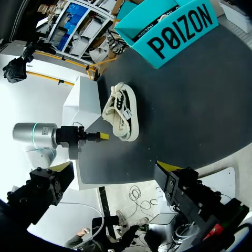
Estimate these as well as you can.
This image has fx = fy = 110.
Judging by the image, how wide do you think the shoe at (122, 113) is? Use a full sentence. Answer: Measured across, the shoe at (122, 113) comes to 5.4 inches.
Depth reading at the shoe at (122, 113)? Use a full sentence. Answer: The photo places the shoe at (122, 113) at a depth of 15.4 inches.
